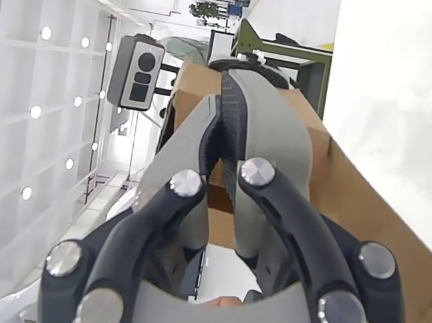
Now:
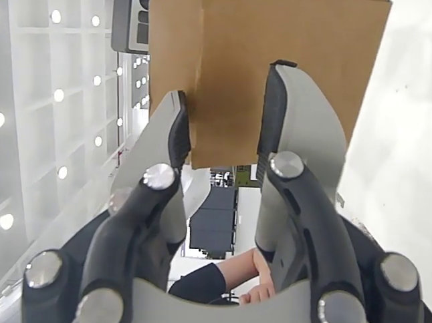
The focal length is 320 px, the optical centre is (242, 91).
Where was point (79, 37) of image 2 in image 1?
[67, 56]
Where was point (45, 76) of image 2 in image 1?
[24, 91]
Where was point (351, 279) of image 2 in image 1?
on the gripper
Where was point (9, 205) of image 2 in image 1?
out of view
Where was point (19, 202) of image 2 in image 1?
out of view
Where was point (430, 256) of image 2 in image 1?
out of view
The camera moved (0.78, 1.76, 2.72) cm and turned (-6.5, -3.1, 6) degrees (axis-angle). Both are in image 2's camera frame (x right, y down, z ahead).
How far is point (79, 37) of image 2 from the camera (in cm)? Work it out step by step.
In image 1: (67, 56)
Lens distortion: small
With the camera's turn undone = (67, 56) rotated by (6.5, 3.1, -6) degrees = (82, 38)
Parallax in x = 82 - 79 = 3 px, too small to triangulate
Estimated depth ≈ 529.2 cm
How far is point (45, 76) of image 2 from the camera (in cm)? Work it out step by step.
In image 1: (24, 91)
Lens distortion: too large to triangulate
Estimated depth ≈ 463.2 cm
